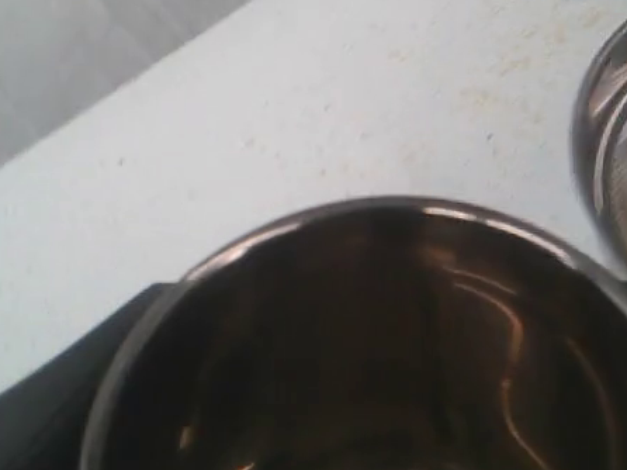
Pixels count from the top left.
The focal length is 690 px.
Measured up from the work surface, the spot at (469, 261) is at 203 mm.
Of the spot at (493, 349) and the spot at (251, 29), the spot at (251, 29) is lower.
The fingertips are 192 mm off the work surface.
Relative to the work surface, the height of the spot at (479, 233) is 207 mm.
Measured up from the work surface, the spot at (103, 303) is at 0 mm.
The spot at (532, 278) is 202 mm above the work surface.
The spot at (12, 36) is 36 mm above the work surface.
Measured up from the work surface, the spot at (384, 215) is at 212 mm.
